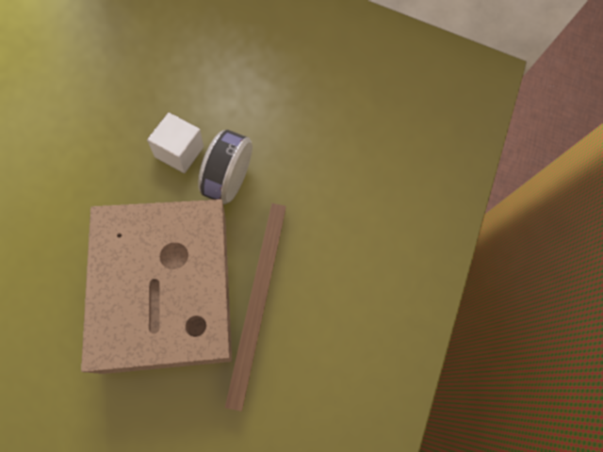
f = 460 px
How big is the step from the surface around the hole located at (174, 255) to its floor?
around 0.6 in

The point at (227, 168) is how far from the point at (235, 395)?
around 9.7 in

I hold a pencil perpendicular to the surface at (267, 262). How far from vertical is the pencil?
around 0 degrees

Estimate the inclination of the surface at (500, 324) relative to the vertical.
around 0 degrees

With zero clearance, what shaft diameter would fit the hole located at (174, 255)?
around 1.2 in

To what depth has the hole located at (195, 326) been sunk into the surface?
around 0.9 in

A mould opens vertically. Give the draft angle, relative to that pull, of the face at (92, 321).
around 90 degrees

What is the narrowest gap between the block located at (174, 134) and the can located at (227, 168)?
around 1.3 in

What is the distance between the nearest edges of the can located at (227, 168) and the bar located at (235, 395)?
around 1.9 in

